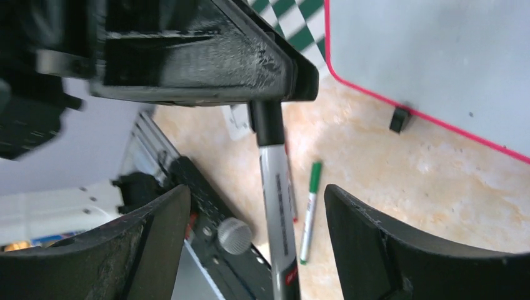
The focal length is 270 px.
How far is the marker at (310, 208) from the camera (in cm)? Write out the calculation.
True size ≈ 14.1 cm
Edges: (302, 264), (317, 162)
Apparent size = √((317 − 302)² + (264 − 162)²) = 103 px
Depth = focal length × true size ÷ apparent size = 270 × 14.1 ÷ 103 = 37.0 cm
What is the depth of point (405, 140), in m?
0.300
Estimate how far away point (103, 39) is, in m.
0.106
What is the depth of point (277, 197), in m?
0.095
